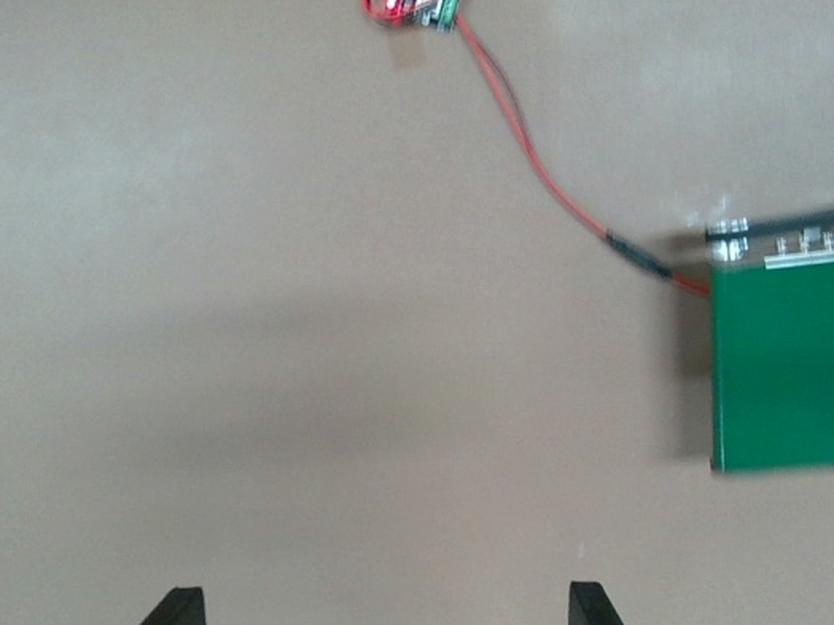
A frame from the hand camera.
Does the small circuit board located at column 433, row 2 lie closer than 70 centimetres to the tips of the claw?
Answer:
Yes
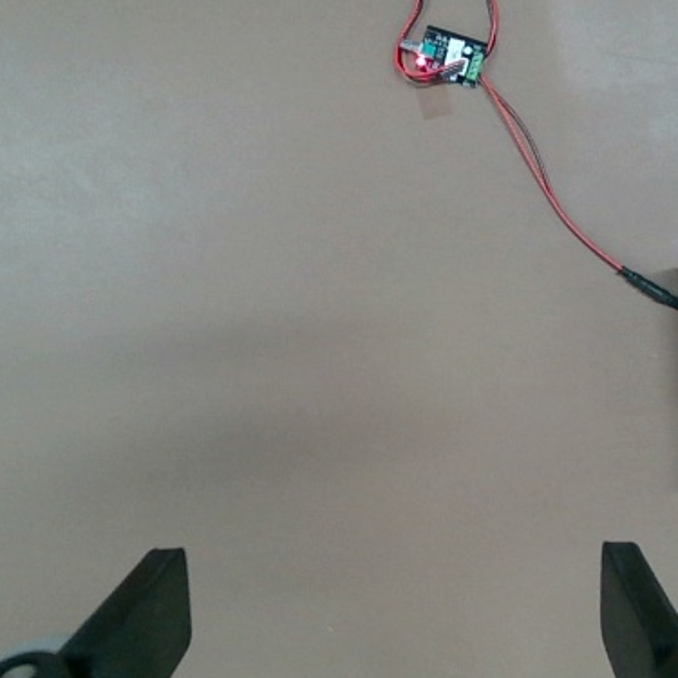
Does the small circuit board located at column 443, row 46 lie closer than 80 centimetres to the tips of the claw?
Answer:
Yes
